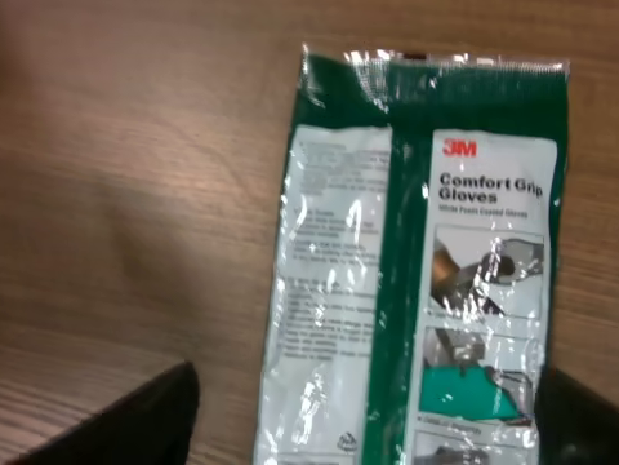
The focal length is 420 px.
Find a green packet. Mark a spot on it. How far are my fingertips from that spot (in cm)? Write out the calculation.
Where the fingertips would meet: at (365, 385), depth ≈ 9.5 cm
Green packet: at (409, 328), depth ≈ 20.4 cm
Ahead = object depth − fingertip depth = 20.4 − 9.5 = 10.9 cm
Right of the fingertips ≈ 2.1 cm
Down from the fingertips ≈ 1.2 cm
Total distance = √(ahead² + right² + down²) = √(10.9² + 2.1² + 1.2²) = 11.2 cm
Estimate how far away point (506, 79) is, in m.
0.217
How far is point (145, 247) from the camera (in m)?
0.228
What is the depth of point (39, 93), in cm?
24.8
